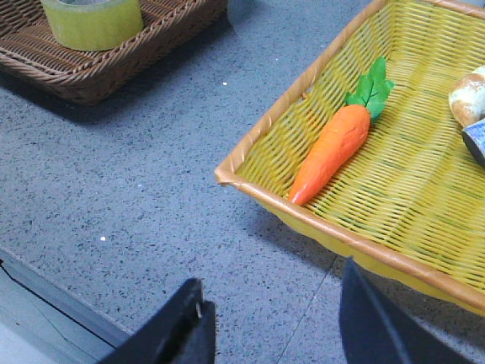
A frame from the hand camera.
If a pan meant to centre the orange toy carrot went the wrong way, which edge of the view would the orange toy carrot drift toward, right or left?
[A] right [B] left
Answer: [A]
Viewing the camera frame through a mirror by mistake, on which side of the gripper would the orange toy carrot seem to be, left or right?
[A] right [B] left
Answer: [B]
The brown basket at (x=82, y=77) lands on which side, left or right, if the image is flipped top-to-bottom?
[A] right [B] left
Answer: [B]
